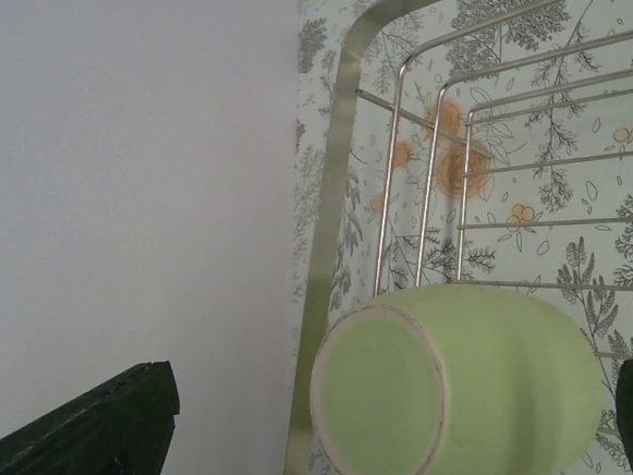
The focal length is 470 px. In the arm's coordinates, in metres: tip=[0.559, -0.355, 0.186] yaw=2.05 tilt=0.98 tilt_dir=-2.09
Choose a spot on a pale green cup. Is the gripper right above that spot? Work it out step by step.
Pale green cup: at (458, 390)
Going straight down, the gripper lands at: (625, 382)
Gap right in the image ≈ -0.012 m
Gap up in the image ≈ -0.001 m
Image right, in the arm's axes = (cos(yaw), sin(yaw)) = (cos(2.05), sin(2.05)) = (-0.461, 0.887)
Image up, in the arm's axes = (-sin(yaw), cos(yaw)) = (-0.887, -0.461)
Move = gap right × image right + gap up × image up = -0.012 × (-0.461, 0.887) + (-0.001) × (-0.887, -0.461) = (0.006, -0.010) m
Goal = tip + move = (0.559, -0.355) + (0.006, -0.010) = (0.565, -0.365) m
Length of the move = √(0.006² + (-0.010)²) = 0.012 m
Lined up (within 0.02 m)? 0.012 < 0.02, so yes
